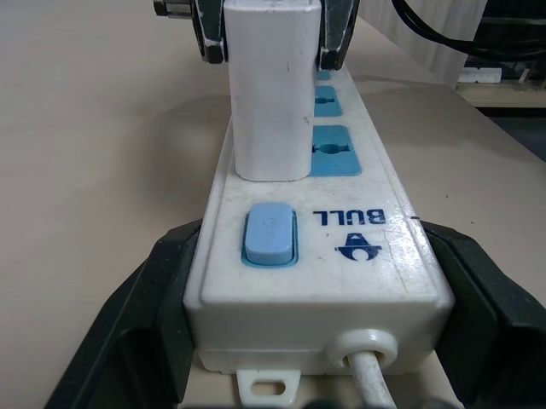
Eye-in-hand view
[request] If I'm looking through this camera, how far away is point (318, 290)? (in cm) Return JSON.
[reply] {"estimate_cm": 7.0}
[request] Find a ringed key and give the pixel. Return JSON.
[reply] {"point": null}
[request] I want to know how far the power strip seen at (317, 256) is from the camera. (in cm) Return JSON.
[reply] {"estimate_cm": 7.7}
[request] Point (264, 118) is how far from the camera? (in cm) Return JSON.
[reply] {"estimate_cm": 8.6}
[request] Please compute the straight-line distance between point (332, 38) and the white charger seen at (271, 94). (in cm) Return JSON.
[reply] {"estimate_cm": 1.9}
